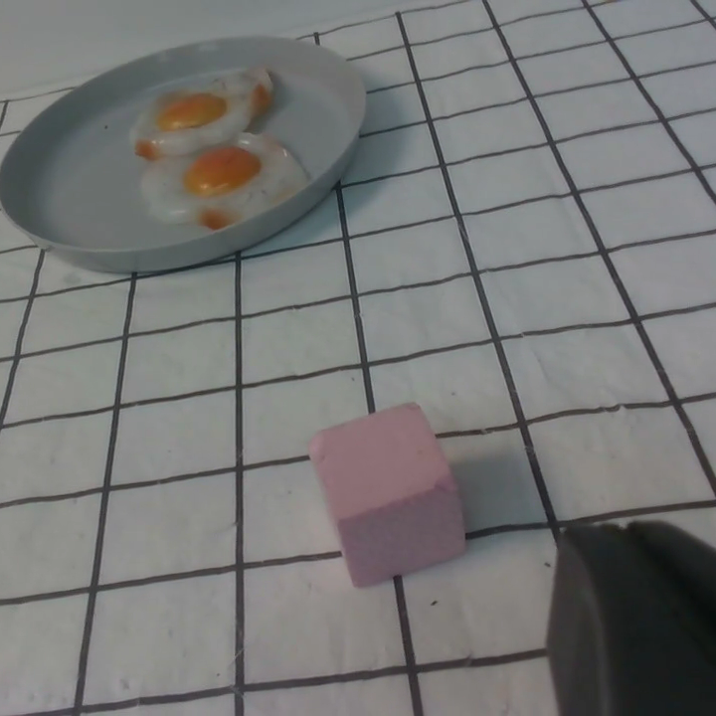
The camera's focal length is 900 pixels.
A grasp on the pink cube at column 393, row 498 requires a jaw opening of about 0.04 m.
